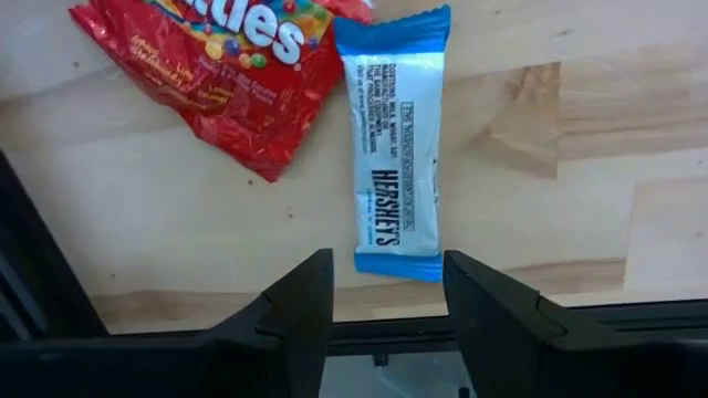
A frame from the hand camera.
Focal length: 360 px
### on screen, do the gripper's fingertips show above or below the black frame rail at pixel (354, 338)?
In the picture, the gripper's fingertips are above the black frame rail at pixel (354, 338).

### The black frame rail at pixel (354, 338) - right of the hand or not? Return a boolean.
False

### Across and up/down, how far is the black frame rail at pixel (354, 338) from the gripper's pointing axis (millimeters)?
It's 11 mm left and 62 mm down.

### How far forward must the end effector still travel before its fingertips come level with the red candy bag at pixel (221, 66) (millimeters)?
About 21 mm along the axis.

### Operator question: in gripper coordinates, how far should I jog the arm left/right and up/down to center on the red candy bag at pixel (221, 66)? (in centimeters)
Shift 5.2 cm left and 5.7 cm up.

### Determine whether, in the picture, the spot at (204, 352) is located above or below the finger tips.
In the picture, the spot at (204, 352) is below the finger tips.

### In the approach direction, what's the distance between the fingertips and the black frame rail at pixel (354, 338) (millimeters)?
Looks like 39 mm.

